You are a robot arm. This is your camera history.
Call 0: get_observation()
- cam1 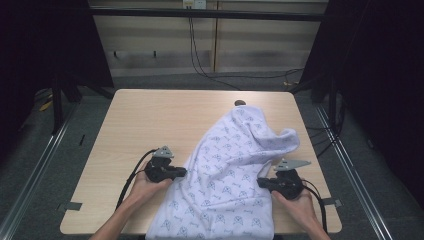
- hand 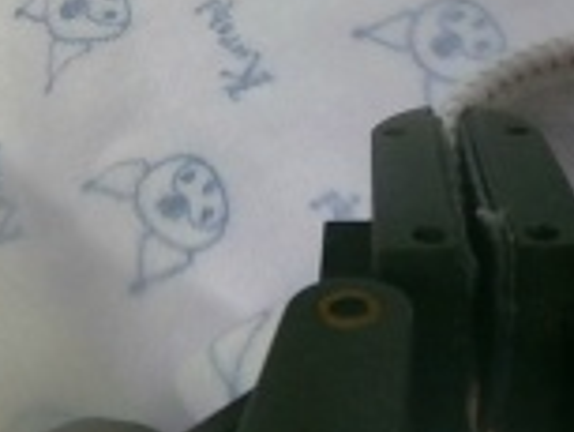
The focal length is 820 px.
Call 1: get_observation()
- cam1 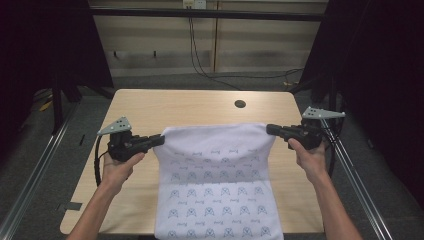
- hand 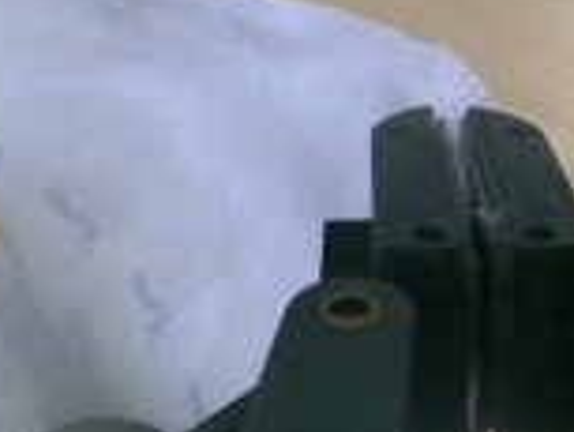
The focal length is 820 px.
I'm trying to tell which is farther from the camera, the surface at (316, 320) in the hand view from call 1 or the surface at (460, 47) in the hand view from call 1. the surface at (460, 47) in the hand view from call 1
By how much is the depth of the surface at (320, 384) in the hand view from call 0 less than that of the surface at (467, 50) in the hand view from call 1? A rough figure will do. 38 cm
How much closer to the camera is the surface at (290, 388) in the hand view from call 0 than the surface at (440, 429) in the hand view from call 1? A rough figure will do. 2 cm
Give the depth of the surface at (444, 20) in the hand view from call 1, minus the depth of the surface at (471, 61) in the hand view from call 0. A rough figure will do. 32 cm
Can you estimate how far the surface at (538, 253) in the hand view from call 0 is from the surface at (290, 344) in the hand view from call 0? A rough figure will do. 3 cm
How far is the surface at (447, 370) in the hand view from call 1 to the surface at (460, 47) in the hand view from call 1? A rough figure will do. 39 cm
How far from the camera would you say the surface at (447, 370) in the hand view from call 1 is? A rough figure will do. 8 cm
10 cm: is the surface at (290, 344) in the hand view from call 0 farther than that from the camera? no
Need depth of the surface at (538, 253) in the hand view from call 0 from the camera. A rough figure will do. 8 cm
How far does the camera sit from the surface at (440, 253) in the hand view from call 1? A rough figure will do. 8 cm
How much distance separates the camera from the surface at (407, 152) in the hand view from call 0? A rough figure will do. 10 cm
